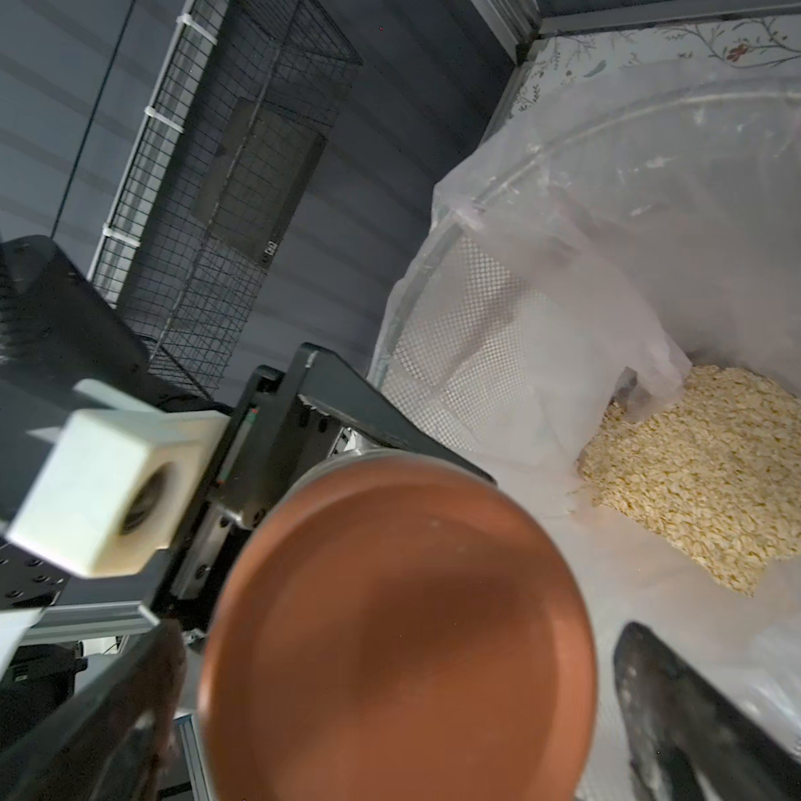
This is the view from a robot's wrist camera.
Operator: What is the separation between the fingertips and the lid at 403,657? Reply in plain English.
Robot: Looks like 12mm.
